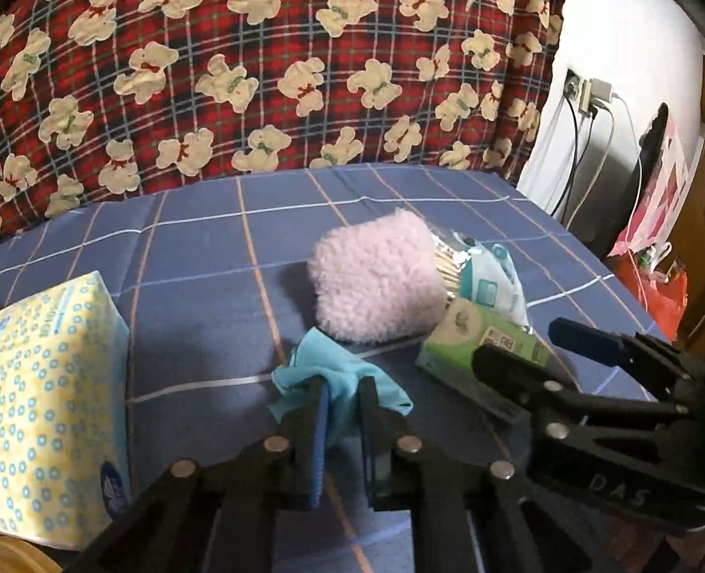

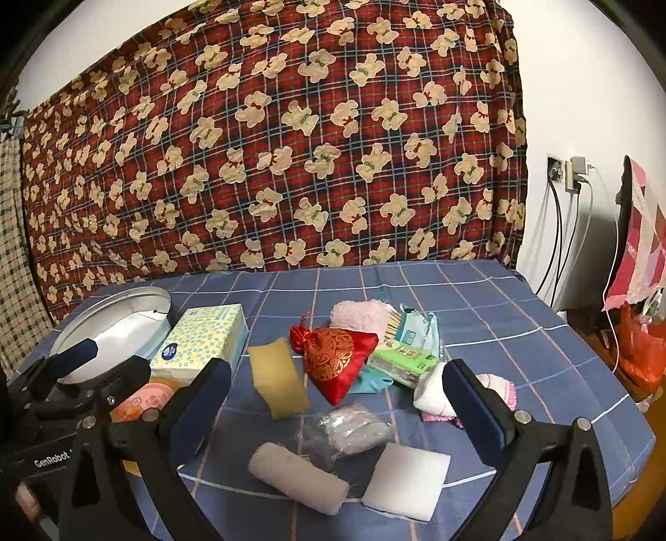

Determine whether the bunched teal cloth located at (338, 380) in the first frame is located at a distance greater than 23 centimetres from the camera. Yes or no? no
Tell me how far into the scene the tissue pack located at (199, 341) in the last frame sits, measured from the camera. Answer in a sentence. It's about 25.6 centimetres away.
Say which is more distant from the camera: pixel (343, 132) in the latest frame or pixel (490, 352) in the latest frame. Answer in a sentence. I'd go with pixel (343, 132) in the latest frame.
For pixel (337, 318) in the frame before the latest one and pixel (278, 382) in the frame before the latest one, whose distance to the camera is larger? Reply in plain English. Pixel (337, 318) in the frame before the latest one, I'd say.
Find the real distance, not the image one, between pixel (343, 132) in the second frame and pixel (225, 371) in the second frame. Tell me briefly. Roughly 47.9 centimetres in a straight line.
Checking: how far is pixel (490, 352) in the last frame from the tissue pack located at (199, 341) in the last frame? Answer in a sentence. I'd say 36.1 centimetres.
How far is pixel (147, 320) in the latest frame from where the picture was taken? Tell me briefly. Approximately 37.8 centimetres.
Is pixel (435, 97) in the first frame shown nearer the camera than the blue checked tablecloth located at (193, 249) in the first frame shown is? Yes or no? no
